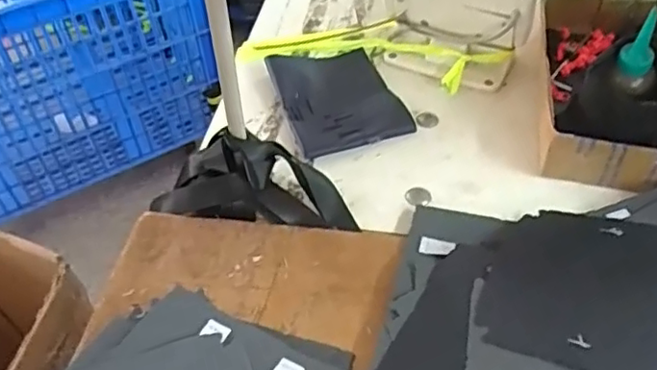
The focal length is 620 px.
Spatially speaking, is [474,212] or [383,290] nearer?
[383,290]

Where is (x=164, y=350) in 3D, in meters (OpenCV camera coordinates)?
(-0.126, 0.127, 0.479)

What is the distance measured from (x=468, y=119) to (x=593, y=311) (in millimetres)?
288

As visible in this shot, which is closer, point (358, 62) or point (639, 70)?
point (639, 70)

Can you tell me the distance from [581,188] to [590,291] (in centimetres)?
16.5

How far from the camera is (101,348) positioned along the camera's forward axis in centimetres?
48.3

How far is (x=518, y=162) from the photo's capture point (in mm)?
645

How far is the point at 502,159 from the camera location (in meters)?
0.648

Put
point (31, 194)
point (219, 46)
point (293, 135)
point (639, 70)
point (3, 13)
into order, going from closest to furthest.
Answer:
1. point (219, 46)
2. point (639, 70)
3. point (293, 135)
4. point (3, 13)
5. point (31, 194)

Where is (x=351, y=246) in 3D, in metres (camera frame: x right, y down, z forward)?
(0.021, 0.057, 0.578)

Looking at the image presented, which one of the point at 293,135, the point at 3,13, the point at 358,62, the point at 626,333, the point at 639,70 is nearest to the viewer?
the point at 626,333

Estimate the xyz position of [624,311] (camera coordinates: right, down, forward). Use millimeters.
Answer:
(221, 95, 463)

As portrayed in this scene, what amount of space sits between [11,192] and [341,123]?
1.266 meters

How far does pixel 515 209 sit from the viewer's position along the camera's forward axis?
0.602m

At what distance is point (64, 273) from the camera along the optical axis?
0.814 metres

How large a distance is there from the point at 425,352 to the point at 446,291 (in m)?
0.056

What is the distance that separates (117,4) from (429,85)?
34.09 inches

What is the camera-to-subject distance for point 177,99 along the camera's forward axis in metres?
1.715

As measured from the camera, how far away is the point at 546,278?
0.490 meters

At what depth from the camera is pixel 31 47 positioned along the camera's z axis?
72.42 inches

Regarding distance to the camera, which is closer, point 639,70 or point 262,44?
point 639,70

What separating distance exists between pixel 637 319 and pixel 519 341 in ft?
0.285

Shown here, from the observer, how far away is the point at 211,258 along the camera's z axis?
57.3 cm
